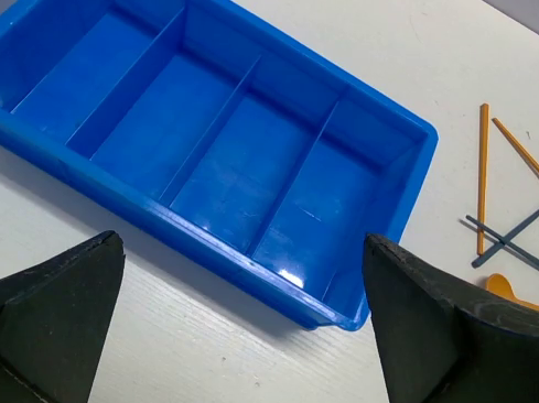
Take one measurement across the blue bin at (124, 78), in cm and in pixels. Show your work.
True span ≈ 34.3 cm
Edge pixels: (10, 8), (393, 239)
Span in the image = √((393 − 10)² + (239 − 8)²) = 447 px
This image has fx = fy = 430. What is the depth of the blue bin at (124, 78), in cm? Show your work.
Depth = focal length × true span / span in the image = 430 × 34.3 / 447 = 33.0 cm
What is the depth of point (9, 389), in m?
0.084
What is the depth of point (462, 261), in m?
0.439
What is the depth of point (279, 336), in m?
0.373
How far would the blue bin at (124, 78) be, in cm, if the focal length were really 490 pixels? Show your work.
Depth = focal length × true span / span in the image = 490 × 34.3 / 447 = 37.6 cm
